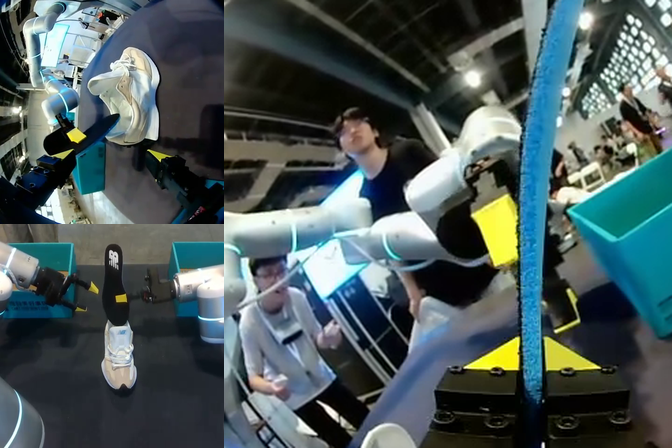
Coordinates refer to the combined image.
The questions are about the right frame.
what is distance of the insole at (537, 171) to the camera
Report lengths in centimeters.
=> ~7 cm
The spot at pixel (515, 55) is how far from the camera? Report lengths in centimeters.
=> ~633 cm
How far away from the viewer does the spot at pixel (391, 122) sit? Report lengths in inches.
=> ~273 in
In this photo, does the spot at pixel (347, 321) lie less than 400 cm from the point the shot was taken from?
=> yep
